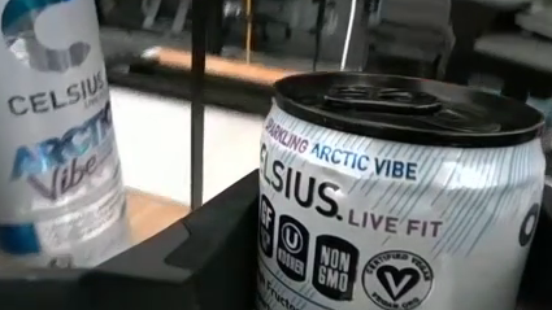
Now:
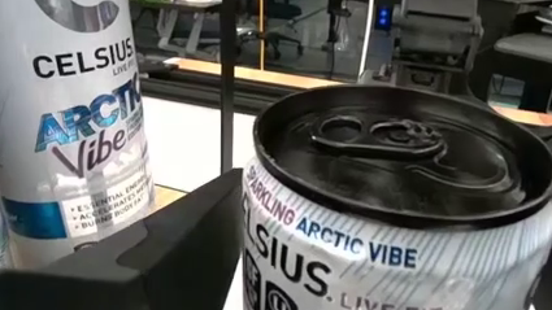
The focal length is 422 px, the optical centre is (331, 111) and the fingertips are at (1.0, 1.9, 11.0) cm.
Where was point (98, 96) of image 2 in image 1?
[70, 129]
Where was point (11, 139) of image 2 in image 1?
out of view
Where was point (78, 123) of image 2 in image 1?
[52, 153]
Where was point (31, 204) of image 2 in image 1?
[9, 227]
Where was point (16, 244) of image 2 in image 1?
out of view
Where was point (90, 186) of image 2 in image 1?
[63, 207]
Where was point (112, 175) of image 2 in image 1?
[84, 197]
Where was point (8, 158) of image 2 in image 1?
out of view
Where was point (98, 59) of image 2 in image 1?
[70, 95]
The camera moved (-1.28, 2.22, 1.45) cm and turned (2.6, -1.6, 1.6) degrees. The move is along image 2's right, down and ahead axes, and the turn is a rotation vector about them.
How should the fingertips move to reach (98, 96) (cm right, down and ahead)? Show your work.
Same point in image 1: (70, 129)
Lens distortion: small
With the camera's turn undone = (70, 129) rotated by (-2.6, 1.6, -1.6) degrees = (86, 155)
Parallax in y = 155 - 96 = 59 px
Pixels from centre = 155 - 111 = 44 px
Depth = (focal length × move down - pixels from centre × move ahead) / parallax = (422 × 2.22 - 44 × 1.45) / 59 = (936.84 - 63.8) / 59 = 873.04 / 59 = 14.8 cm
Right of the camera = (x - centre x) × depth / focal length = (98 - 331) × 14.8 / 422 = -8.2 cm
Down from the camera = (y - centre y) × depth / focal length = (96 - 111) × 14.8 / 422 = -0.5 cm
From the fingertips = (right, down, depth) - fingertips = (-8.2, -0.5, 14.8) - (1.0, 1.9, 11.0) = (-9.2, -2.4, 3.8) cm
Between the fingers? no
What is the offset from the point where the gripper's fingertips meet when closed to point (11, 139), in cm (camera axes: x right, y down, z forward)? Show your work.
Same point in image 1: out of view, so can't triangulate
Depth by eye ≈ 14.0 cm
Right of the camera ≈ -10.8 cm
Down from the camera ≈ 0.9 cm
From the fingertips = (right, down, depth) - fingertips = (-10.8, 0.9, 14.0) - (1.0, 1.9, 11.0) = (-11.8, -1.0, 3.0) cm
Between the fingers? no
